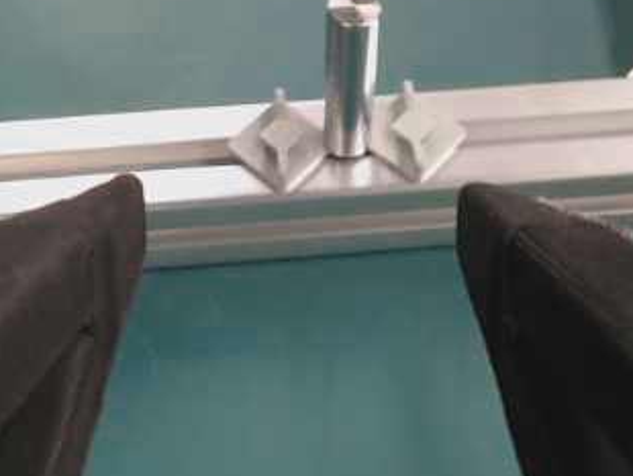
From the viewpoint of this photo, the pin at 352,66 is 29.0 centimeters away.
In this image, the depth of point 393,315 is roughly 33.2 centimeters.
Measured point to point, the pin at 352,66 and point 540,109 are 6.2 centimeters apart.
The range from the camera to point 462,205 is 16.1 centimeters.
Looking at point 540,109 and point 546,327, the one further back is point 540,109.
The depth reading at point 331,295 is 33.4 centimeters.
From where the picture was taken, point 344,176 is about 31.7 centimeters away.
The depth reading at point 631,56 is 37.4 centimeters.
